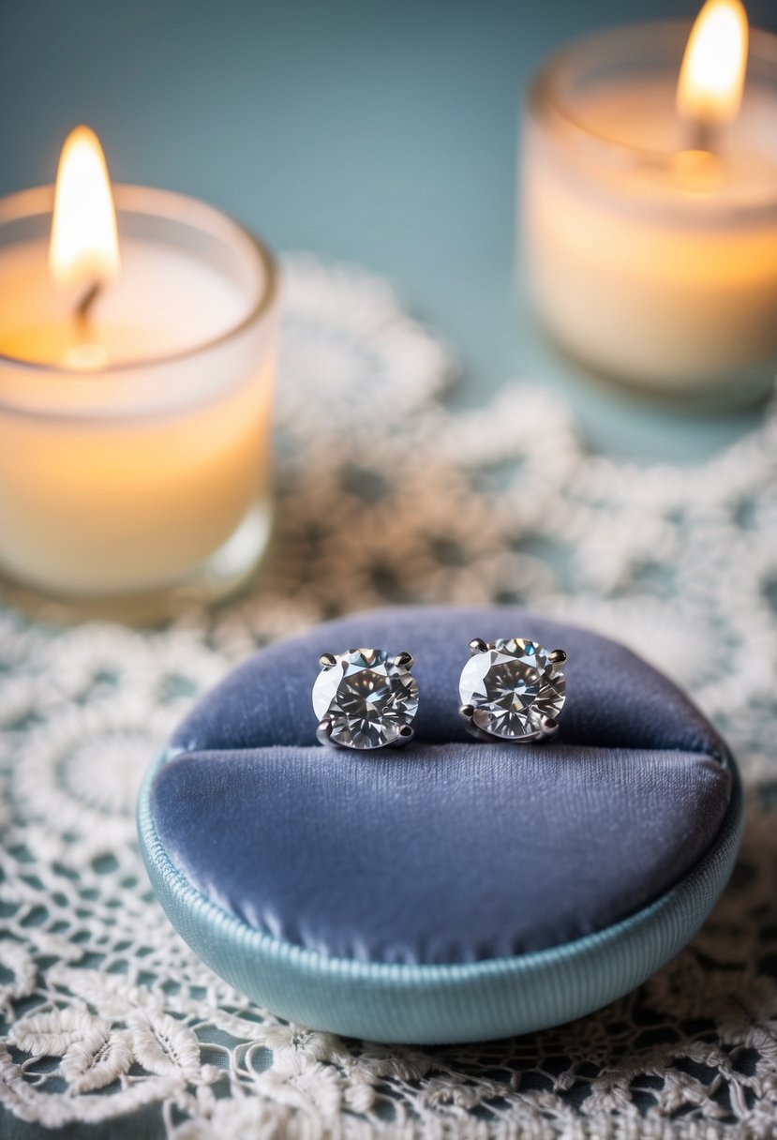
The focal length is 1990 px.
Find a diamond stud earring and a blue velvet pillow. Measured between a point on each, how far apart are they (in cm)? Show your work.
Diamond stud earring: pixel (512, 690), depth ≈ 16.9 cm
Blue velvet pillow: pixel (433, 813), depth ≈ 16.5 cm
Gap in the image plane ≈ 1.2 cm
Depth gap = 16.9 − 16.5 = 0.4 cm
Total distance = √(gap in the image plane² + depth gap²) = √(1.2² + 0.4²) = 1.3 cm
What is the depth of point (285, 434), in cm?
23.6
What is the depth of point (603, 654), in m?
0.182
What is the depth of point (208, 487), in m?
0.205
